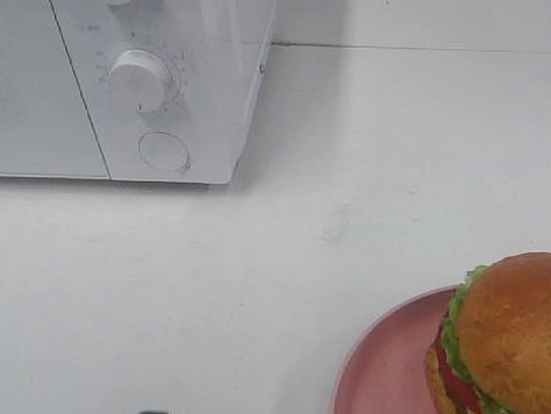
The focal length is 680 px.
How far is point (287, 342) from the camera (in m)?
0.430
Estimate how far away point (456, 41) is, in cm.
68.8
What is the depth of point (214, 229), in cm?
50.3
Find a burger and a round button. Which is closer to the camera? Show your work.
Burger: pixel (540, 349), depth ≈ 31.5 cm
Round button: pixel (162, 151), depth ≈ 49.7 cm
Comparison: 31.5 < 49.7
Closer: burger
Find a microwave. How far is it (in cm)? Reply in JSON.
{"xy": [71, 81], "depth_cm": 45.7}
